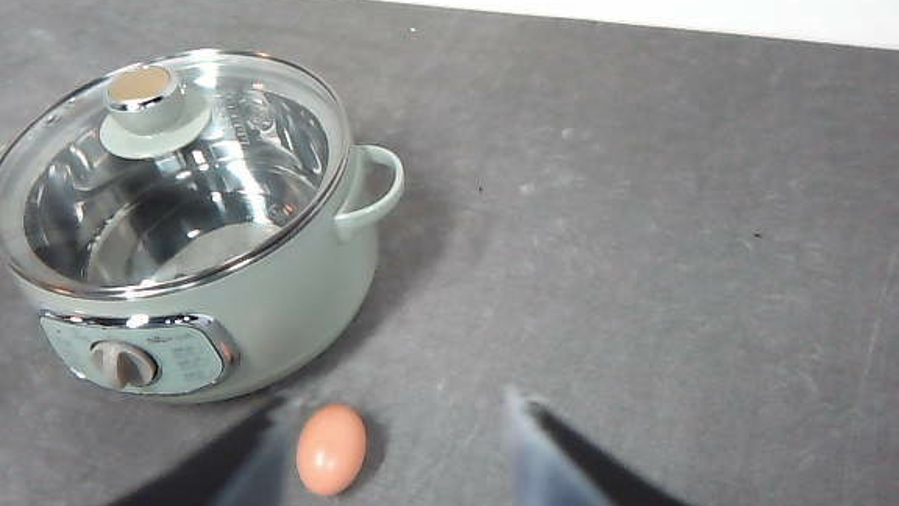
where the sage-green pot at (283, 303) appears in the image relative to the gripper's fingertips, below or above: above
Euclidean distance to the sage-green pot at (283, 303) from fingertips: 30.8 centimetres
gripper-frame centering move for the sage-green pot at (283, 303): left: 7.8 centimetres / down: 10.0 centimetres
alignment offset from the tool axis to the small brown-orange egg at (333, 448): left: 4.7 centimetres / down: 18.1 centimetres
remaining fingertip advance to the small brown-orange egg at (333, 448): 24.6 centimetres
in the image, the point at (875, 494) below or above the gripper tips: below
